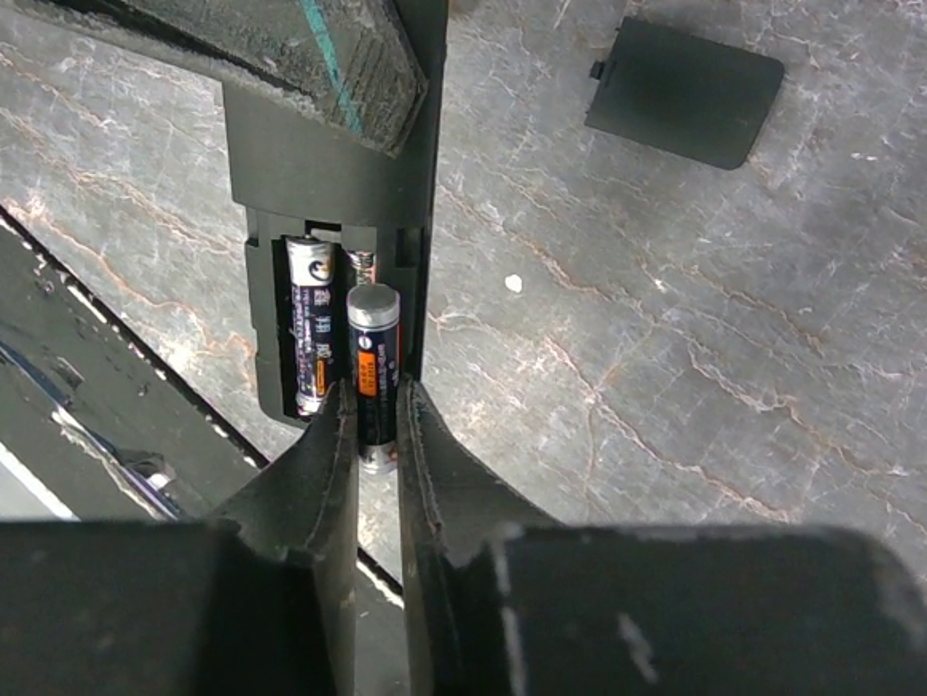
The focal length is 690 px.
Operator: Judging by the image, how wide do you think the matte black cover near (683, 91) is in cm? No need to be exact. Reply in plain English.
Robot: Approximately 4 cm.
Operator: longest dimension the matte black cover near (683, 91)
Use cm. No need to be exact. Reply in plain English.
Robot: Roughly 6 cm at its longest.
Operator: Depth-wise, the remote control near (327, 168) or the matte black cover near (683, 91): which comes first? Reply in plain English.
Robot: The remote control is nearer the lens.
